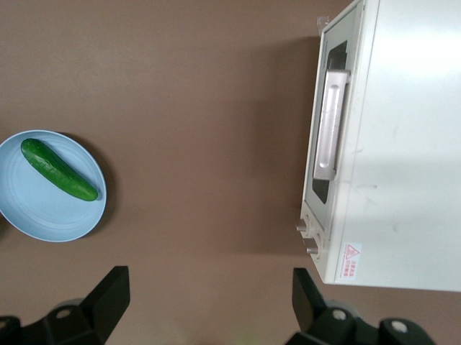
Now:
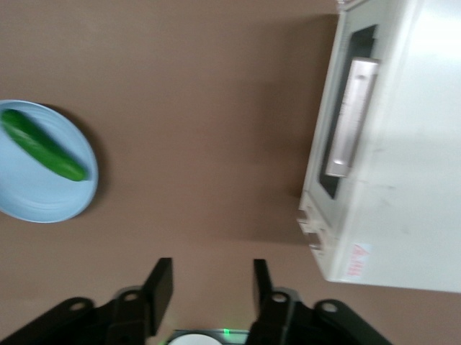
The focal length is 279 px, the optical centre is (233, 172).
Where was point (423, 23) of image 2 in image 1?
[383, 36]
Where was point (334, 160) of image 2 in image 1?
[320, 164]
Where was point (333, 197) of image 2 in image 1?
[325, 201]
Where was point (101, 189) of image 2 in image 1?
[111, 208]
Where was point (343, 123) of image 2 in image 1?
[324, 129]
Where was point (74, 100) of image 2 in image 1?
[86, 127]
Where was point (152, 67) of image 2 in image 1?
[154, 93]
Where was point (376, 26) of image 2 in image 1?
[346, 42]
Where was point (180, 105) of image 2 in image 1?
[181, 126]
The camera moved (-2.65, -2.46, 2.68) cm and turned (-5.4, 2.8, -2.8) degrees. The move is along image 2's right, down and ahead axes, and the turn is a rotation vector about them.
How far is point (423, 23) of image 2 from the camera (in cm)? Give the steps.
Match in image 1: (383, 36)
Lens distortion: small
Without the rotation = (383, 36) rotated by (5.4, -2.8, 2.8) degrees = (380, 13)
Disparity in x = 380 - 423 = -43 px
Pixels from centre = 380 - 233 = 147 px
Depth = (focal length * move right - pixels from centre * move ahead) / disparity = (279 * (-2.65) - 147 * 2.68) / (-43) = (-739.35 - 393.96) / (-43) = -1133.31 / (-43) = 26.4 cm
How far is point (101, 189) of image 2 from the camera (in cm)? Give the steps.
Match in image 1: (111, 208)
Lens distortion: small
Without the rotation = (111, 208) rotated by (5.4, -2.8, 2.8) degrees = (94, 176)
Disparity in y = 176 - 189 = -13 px
Pixels from centre = 176 - 172 = 4 px
Depth = (focal length * move down - pixels from centre * move ahead) / disparity = (279 * (-2.46) - 4 * 2.68) / (-13) = (-686.34 - 10.72) / (-13) = -697.06 / (-13) = 53.6 cm
